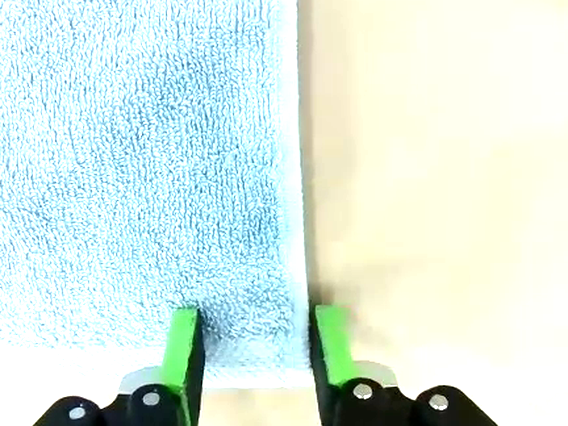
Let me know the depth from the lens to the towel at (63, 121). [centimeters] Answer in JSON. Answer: {"answer_cm": 12.9}
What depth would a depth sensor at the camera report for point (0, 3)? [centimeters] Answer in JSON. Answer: {"answer_cm": 11.5}
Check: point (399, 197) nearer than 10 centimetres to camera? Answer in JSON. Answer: {"answer": false}
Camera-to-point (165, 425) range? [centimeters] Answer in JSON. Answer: {"answer_cm": 9.2}
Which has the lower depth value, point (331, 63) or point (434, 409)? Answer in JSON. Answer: {"answer": "point (434, 409)"}
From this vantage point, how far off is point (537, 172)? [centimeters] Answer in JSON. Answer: {"answer_cm": 14.3}
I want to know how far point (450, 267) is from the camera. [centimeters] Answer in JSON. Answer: {"answer_cm": 15.3}
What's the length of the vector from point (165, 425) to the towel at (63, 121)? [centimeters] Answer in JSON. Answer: {"answer_cm": 9.1}
